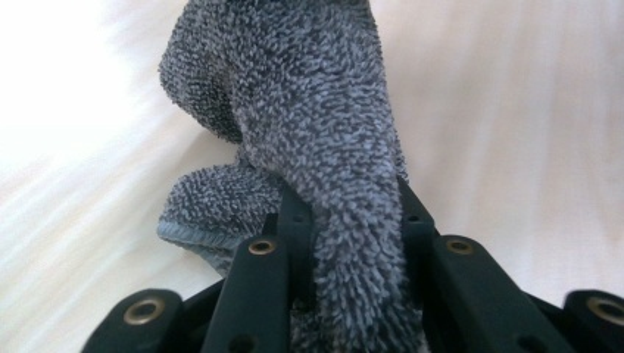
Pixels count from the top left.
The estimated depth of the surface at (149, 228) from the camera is 17cm.
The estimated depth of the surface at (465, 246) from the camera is 7cm.
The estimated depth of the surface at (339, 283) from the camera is 7cm.
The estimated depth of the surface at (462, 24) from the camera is 26cm.
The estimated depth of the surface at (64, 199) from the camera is 18cm.
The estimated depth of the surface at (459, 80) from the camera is 22cm.
